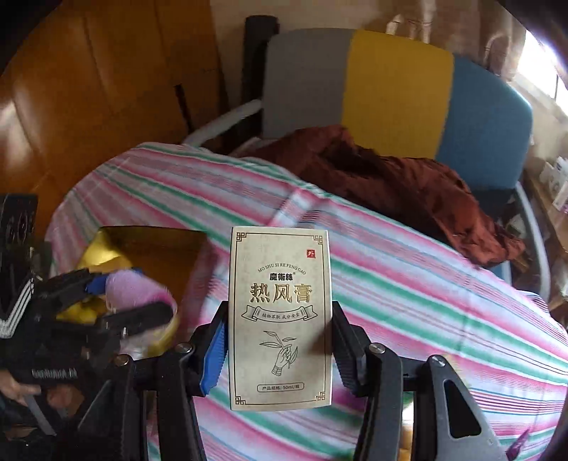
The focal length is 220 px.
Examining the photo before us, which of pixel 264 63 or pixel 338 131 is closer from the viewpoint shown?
pixel 338 131

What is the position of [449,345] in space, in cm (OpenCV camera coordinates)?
(23.3, 13.4, 20.8)

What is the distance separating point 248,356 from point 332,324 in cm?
4.6

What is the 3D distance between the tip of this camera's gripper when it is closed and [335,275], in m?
0.17

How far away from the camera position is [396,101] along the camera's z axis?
1.775ft

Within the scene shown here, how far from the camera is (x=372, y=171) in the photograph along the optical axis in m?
0.42

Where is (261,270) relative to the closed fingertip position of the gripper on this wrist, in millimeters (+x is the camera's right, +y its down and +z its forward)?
(-10, -25, -17)

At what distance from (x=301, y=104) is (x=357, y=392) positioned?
0.93 m

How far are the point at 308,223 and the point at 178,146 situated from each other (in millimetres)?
514

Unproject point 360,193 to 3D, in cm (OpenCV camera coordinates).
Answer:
(16.4, -10.9, 40.8)

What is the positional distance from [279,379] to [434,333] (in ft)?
0.82

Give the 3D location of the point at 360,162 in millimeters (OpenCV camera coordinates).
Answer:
(182, -189, 436)

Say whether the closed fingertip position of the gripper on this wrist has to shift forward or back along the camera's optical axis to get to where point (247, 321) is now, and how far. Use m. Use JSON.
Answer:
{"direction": "back", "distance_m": 0.025}

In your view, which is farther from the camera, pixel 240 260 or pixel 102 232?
pixel 102 232

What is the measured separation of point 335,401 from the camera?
19.3 centimetres

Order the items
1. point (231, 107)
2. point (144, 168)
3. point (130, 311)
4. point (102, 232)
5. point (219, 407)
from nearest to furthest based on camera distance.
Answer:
point (130, 311)
point (219, 407)
point (102, 232)
point (144, 168)
point (231, 107)

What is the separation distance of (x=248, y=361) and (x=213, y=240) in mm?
268

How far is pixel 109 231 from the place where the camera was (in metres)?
0.33

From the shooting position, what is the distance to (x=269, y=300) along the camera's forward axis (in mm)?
108

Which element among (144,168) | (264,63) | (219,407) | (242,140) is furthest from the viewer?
(242,140)

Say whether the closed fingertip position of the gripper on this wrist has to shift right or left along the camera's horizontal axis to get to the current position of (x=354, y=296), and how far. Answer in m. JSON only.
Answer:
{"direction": "right", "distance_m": 0.096}

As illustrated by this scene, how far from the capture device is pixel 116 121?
665mm

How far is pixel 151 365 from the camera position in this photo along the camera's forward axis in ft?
0.22

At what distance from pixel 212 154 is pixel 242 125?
1.898 ft

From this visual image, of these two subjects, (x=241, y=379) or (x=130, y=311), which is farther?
(x=130, y=311)

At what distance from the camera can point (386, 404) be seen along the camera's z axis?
0.05 m

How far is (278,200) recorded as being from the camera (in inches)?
14.90
